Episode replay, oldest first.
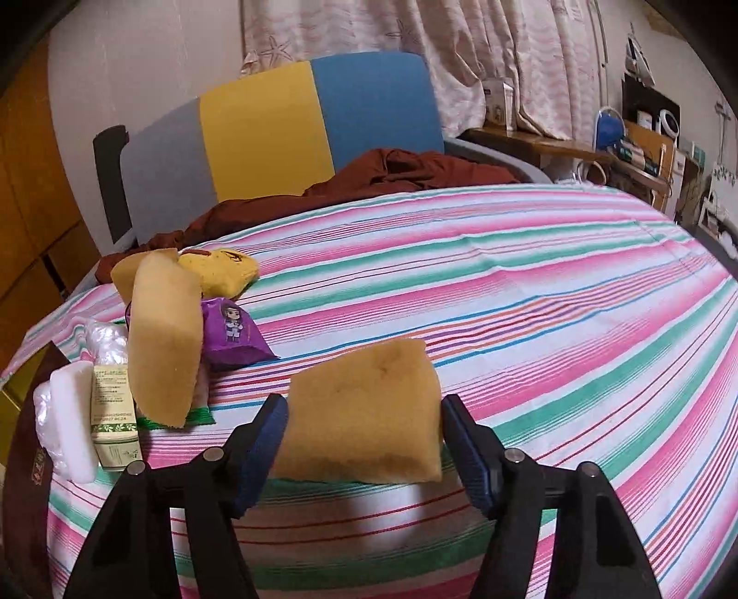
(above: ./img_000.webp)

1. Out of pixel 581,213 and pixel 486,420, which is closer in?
Closer: pixel 486,420
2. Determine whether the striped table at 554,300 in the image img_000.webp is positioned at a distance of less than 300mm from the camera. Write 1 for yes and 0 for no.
1
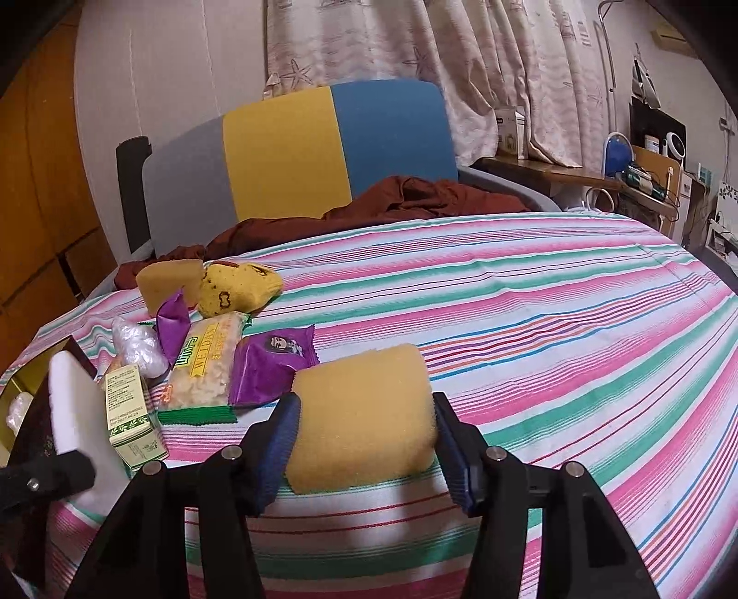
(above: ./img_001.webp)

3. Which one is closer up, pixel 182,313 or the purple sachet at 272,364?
That's the purple sachet at 272,364.
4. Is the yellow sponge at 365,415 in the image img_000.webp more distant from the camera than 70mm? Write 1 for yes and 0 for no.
1
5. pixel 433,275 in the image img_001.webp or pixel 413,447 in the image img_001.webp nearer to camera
The closer one is pixel 413,447 in the image img_001.webp.
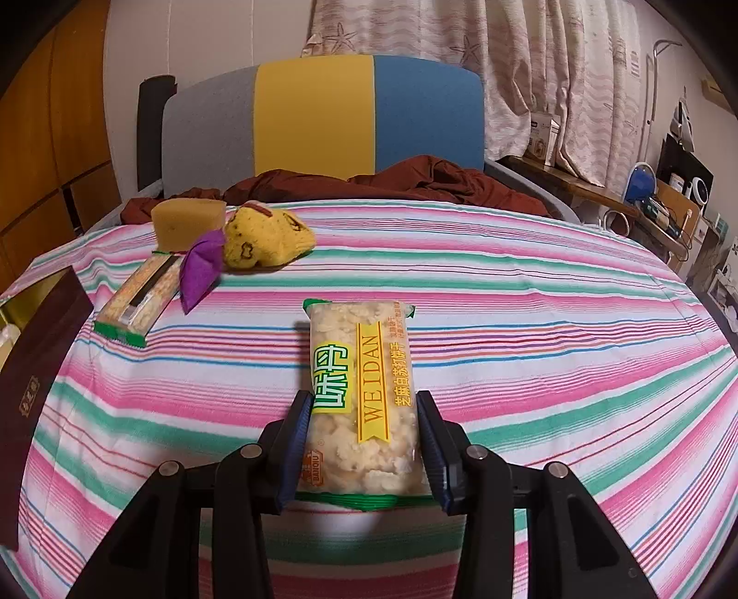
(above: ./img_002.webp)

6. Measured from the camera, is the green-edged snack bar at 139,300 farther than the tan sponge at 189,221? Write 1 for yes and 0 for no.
0
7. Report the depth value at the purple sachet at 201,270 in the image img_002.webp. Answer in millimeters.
185mm.
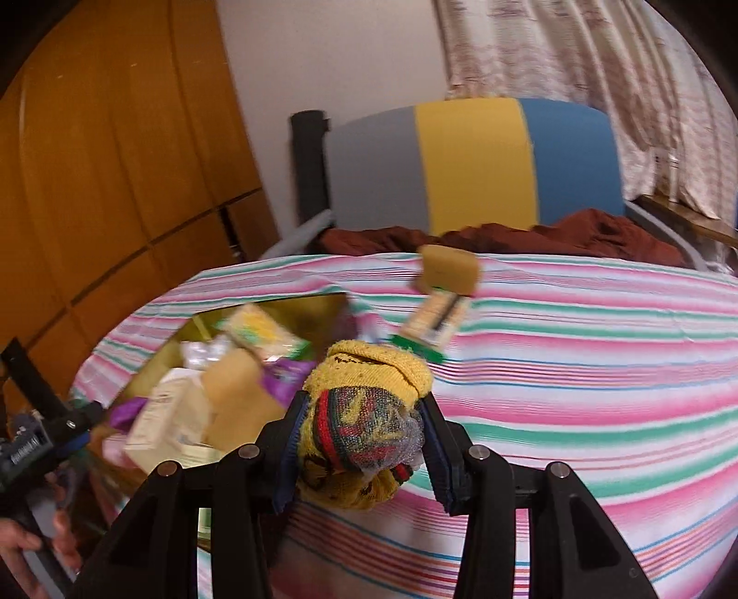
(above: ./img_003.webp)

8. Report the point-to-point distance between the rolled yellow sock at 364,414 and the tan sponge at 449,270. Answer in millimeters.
Straight line: 285mm.
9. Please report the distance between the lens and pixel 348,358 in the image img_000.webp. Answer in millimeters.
Approximately 129mm.
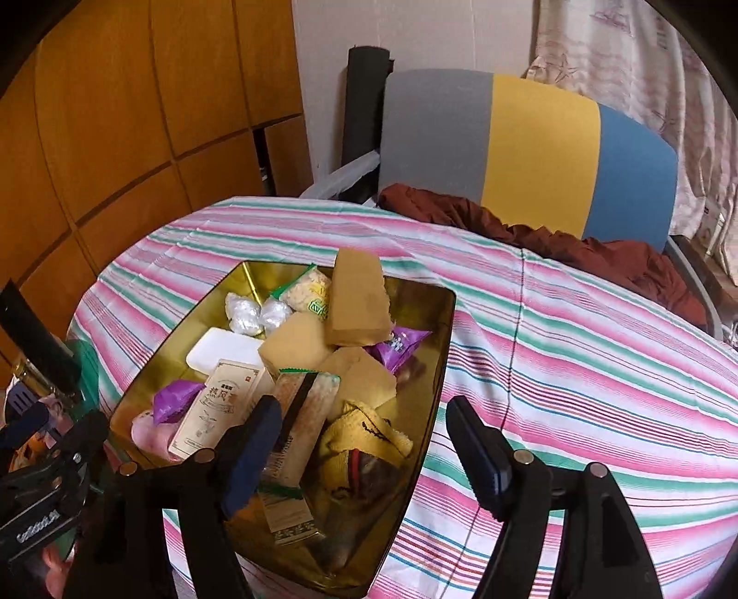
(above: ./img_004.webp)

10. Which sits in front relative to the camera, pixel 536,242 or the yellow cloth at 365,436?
Looks like the yellow cloth at 365,436.
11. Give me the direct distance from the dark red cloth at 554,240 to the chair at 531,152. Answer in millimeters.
Straight line: 510mm.
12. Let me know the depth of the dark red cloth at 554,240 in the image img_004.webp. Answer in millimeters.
The depth is 386mm.
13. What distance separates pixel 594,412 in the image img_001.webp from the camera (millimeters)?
That's 120mm.
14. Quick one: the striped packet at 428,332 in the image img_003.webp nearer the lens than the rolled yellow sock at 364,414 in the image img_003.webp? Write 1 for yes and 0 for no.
0
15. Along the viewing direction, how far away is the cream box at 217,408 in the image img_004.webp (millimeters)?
I'd say 189mm.
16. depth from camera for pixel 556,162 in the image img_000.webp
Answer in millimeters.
Somewhere near 671mm.
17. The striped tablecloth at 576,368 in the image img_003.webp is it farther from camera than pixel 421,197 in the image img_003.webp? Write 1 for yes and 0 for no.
0
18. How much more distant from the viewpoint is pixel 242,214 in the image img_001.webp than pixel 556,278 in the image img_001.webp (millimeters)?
Pixel 242,214 in the image img_001.webp is farther by 580mm.
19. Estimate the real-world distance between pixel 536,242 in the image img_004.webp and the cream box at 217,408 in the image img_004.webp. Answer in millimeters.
That's roughly 503mm.
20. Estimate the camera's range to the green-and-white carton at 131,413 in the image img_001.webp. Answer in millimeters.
It's about 118mm away.
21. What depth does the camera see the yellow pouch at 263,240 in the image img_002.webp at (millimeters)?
The camera is 201mm from the yellow pouch at 263,240 in the image img_002.webp.
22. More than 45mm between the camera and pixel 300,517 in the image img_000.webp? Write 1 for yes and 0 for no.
1
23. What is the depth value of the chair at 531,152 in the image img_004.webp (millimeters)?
Somewhere near 649mm.
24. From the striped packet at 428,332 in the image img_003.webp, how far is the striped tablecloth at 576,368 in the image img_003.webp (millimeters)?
I'd say 153mm.
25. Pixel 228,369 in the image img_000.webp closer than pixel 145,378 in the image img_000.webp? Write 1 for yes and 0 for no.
0
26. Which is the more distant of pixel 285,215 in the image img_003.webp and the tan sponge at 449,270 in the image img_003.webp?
Pixel 285,215 in the image img_003.webp is further away.
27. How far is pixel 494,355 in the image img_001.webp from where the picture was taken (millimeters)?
The camera is 174mm from pixel 494,355 in the image img_001.webp.
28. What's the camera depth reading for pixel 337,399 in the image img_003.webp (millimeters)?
The camera is 95mm from pixel 337,399 in the image img_003.webp.
